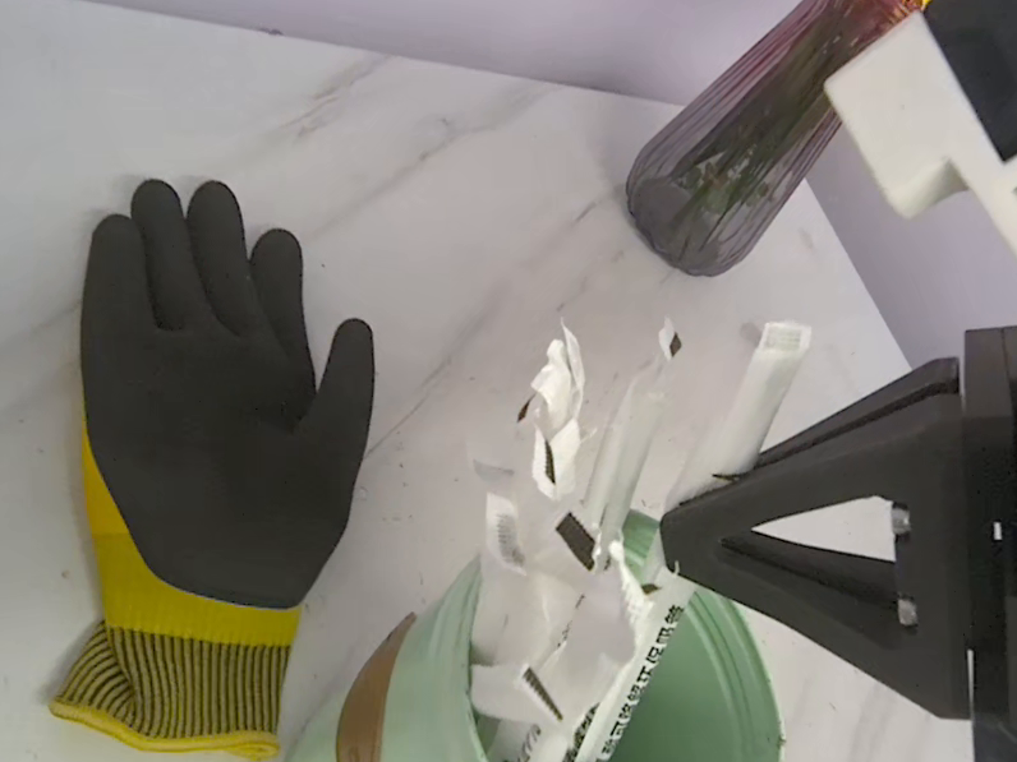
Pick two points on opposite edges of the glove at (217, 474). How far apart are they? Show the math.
Actual size ≈ 22.4 cm
Opposite edges: (196, 748), (238, 211)
Size in pixels = sqrt((238 - 196)^2 + (748 - 211)^2) = 539 px
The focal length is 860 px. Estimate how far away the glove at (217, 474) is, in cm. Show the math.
Distance from the camera = focal length * actual size / size in pixels = 860 * 22.4 / 539 = 35.7 cm
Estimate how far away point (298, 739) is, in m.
0.331
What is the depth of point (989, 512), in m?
0.174
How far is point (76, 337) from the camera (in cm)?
35.5
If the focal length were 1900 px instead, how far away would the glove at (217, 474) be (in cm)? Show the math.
Distance from the camera = focal length * actual size / size in pixels = 1900 * 22.4 / 539 = 79.0 cm
